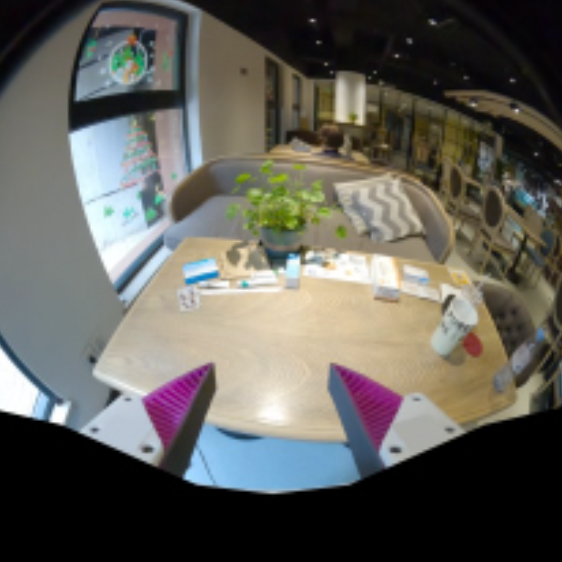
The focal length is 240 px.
Say the depth of the potted plant at (285, 214).

0.65 meters

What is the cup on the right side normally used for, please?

Holding drinks

Can you tell how far the grey sofa at (326, 233) is from the camera?

1.37 meters

I need the actual distance from the wooden table at (282, 356) to the grey sofa at (326, 233), not the on-screen one.

1.01 meters

depth check: the spot at (394, 192) beyond the point at (456, 323)? Return a boolean.

true

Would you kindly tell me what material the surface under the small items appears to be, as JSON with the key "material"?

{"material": "wood"}

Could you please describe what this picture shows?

A two-fingered gripper reaches towards a table holding a leafy plant, a cup and various small items, with a cushioned sofa behind it and more seating in the background.

